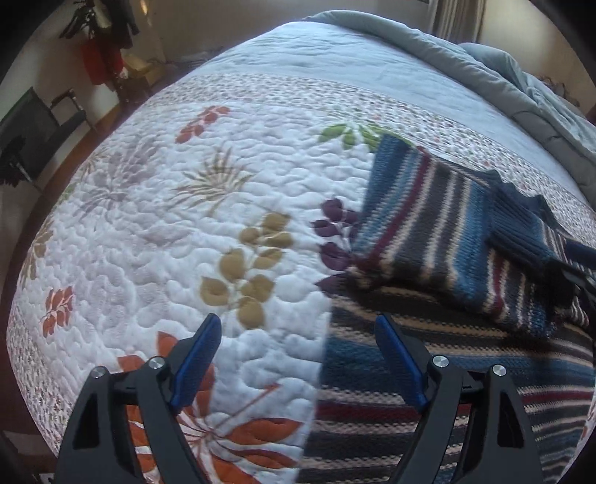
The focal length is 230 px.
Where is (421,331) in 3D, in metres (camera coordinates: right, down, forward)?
(0.090, 0.057, 0.142)

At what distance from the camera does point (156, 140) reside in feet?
0.884

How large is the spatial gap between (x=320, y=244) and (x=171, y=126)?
0.308m

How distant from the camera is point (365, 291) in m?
0.154

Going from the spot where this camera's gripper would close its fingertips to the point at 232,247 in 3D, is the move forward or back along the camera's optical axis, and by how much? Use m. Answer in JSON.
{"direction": "forward", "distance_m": 0.049}

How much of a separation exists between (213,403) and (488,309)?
0.216 meters

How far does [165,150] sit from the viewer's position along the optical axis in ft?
0.829

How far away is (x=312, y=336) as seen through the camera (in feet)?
0.494

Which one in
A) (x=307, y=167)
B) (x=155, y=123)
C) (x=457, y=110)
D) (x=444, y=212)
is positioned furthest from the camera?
(x=457, y=110)

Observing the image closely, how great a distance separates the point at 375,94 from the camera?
351 mm

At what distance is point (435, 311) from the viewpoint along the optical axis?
0.488 ft

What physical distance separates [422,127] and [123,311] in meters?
0.469

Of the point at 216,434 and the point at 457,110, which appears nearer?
the point at 216,434

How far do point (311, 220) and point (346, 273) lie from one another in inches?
2.32

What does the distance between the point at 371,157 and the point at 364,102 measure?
17.7 cm

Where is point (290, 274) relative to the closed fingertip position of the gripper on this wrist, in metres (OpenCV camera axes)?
(-0.005, -0.019, 0.039)

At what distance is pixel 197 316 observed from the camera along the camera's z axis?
0.153 meters

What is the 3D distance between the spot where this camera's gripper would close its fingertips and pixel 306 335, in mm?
30

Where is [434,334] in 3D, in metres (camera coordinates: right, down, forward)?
(0.103, 0.060, 0.141)

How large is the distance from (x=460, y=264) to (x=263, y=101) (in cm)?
34.8

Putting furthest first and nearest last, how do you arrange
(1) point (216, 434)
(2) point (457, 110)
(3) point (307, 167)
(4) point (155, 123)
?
1. (2) point (457, 110)
2. (4) point (155, 123)
3. (3) point (307, 167)
4. (1) point (216, 434)

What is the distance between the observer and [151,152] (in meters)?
0.256

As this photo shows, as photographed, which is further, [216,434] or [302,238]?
[302,238]

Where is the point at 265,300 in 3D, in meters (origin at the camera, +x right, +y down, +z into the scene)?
(-0.022, 0.034, 0.160)

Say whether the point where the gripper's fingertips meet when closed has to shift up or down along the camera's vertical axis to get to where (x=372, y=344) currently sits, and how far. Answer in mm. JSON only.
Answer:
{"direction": "down", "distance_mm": 26}

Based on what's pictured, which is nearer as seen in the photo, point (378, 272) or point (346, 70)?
point (378, 272)

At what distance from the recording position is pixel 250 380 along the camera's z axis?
0.133 meters
